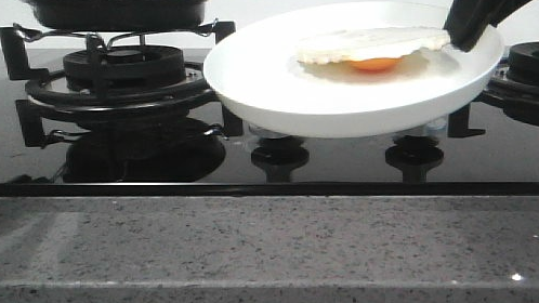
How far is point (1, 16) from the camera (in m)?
0.786
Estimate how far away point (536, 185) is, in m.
0.309
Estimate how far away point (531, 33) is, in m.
0.775
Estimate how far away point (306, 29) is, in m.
0.408
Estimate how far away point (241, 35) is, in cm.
37.8
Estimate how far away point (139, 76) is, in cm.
48.2
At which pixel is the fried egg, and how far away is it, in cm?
(368, 49), 30.4 cm
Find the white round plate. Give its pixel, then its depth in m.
(252, 61), 0.376 m
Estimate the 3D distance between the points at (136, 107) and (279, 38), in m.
0.151
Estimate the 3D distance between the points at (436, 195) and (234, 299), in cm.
13.4
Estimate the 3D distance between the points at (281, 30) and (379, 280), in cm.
23.9
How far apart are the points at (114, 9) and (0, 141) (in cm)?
54.7
